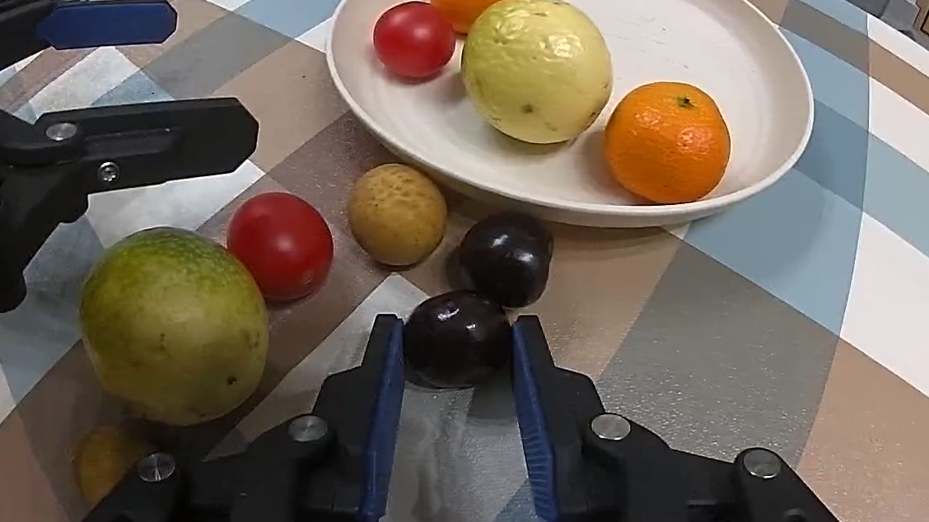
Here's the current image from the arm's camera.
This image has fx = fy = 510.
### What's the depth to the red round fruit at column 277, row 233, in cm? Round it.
Somewhere near 13 cm.

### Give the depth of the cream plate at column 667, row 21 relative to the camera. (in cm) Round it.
Close to 23 cm.

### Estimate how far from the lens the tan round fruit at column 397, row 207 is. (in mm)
The camera is 134 mm from the tan round fruit at column 397, row 207.

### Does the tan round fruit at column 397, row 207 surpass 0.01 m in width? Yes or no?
Yes

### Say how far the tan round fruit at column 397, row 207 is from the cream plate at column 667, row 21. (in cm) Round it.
My estimate is 19 cm.

